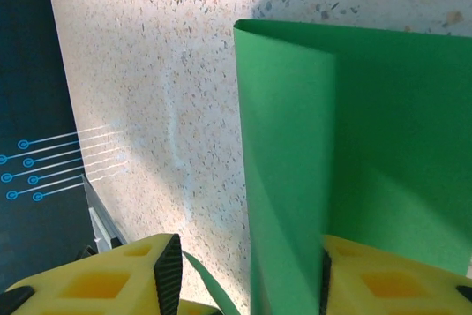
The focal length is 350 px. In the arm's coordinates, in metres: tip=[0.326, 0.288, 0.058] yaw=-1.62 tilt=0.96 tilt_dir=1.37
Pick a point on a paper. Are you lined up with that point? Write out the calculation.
Paper: at (393, 136)
Spot straight below the gripper: (346, 198)
Error right in the picture: about 0.013 m
Error up in the picture: about 0.026 m
Picture right, in the arm's axes = (cos(yaw), sin(yaw)) = (cos(-1.62), sin(-1.62)) = (-0.049, -0.999)
Picture up, in the arm's axes = (-sin(yaw), cos(yaw)) = (0.999, -0.049)
Move = error right * picture right + error up * picture up = 0.013 * (-0.049, -0.999) + 0.026 * (0.999, -0.049) = (0.025, -0.014) m
New position = tip + move = (0.326, 0.288) + (0.025, -0.014) = (0.351, 0.274) m
Distance to move = sqrt(0.025^2 + (-0.014)^2) = 0.029 m
Lined up (within 0.02 m)? 0.029 >= 0.02, so no
